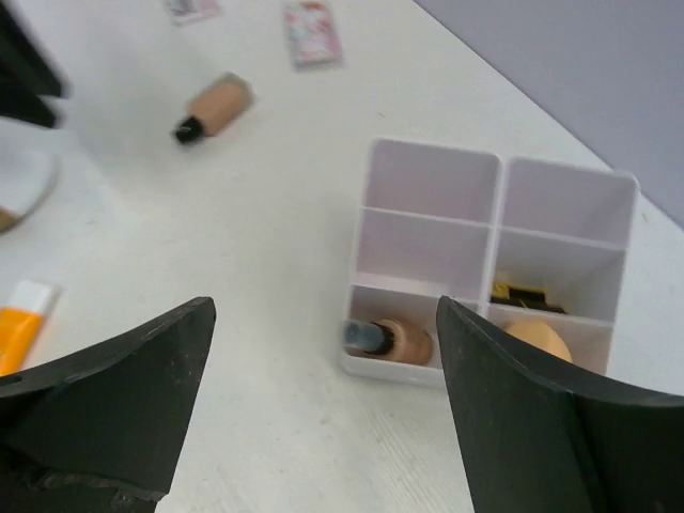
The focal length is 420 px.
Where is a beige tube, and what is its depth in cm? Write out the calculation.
Location: (215, 107)
Edges: (177, 140), (245, 82)
Span in pixels = sqrt((245 - 177)^2 + (140 - 82)^2) = 89 px
Physical span: about 10.1 cm
Depth = focal length * physical span / span in pixels = 420 * 10.1 / 89 = 47.7 cm
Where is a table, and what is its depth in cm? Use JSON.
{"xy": [279, 224], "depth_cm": 42.0}
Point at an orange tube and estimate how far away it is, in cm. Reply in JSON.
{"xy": [21, 324], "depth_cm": 35.0}
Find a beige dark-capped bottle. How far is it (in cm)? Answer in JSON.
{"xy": [398, 340], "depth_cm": 30.9}
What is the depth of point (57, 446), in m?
0.069
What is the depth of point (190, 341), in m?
0.128
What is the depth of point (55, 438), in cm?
6.8
